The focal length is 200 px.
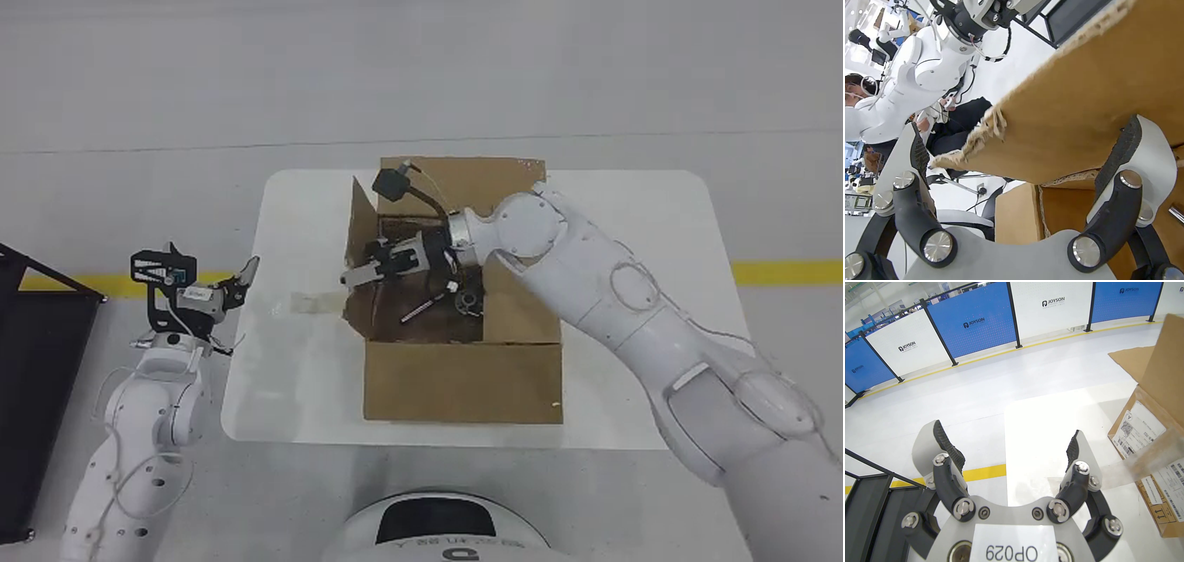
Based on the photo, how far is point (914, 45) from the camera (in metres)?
0.308

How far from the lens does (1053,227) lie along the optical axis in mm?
230

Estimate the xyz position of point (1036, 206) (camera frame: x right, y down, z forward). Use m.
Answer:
(0.021, 0.072, 0.227)

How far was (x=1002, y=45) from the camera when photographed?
2032 millimetres

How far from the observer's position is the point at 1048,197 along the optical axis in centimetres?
24.0

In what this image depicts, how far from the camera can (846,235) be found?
0.373 metres

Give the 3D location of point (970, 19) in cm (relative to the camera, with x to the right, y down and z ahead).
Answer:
(-6.3, -16.3, 25.1)

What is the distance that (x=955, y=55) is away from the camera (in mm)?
295

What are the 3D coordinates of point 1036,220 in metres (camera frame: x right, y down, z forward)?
(0.021, 0.083, 0.221)

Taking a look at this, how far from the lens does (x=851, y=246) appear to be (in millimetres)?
368

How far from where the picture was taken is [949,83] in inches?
13.86

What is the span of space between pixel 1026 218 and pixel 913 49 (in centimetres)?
30.4

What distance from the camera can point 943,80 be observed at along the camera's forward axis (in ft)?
1.114

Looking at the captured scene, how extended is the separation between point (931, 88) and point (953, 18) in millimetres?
138
